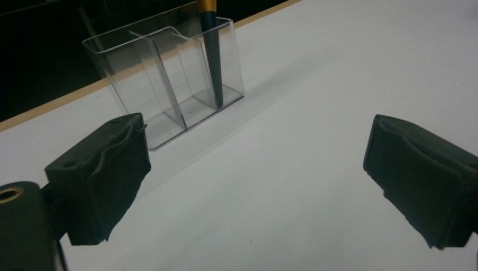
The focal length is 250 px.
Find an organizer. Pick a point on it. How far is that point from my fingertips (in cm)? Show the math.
Where the fingertips would meet: at (249, 124), depth ≈ 10.8 cm
Organizer: at (148, 54), depth ≈ 20.0 cm
Ahead = object depth − fingertip depth = 20.0 − 10.8 = 9.2 cm
Right of the fingertips ≈ -7.9 cm
Down from the fingertips ≈ -6.2 cm
Straight-line distance = √(ahead² + right² + down²) = √(9.2² + (-7.9)² + (-6.2)²) = 13.6 cm
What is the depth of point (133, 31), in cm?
24.0
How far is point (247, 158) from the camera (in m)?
0.21
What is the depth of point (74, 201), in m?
0.06
